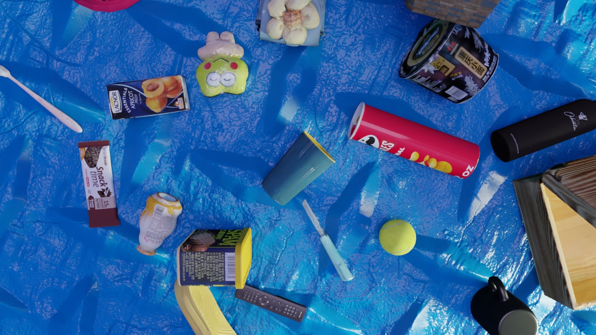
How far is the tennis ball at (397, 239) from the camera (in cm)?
77.7
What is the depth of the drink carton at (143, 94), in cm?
74.6
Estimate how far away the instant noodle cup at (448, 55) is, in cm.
72.0
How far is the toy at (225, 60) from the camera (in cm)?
74.2
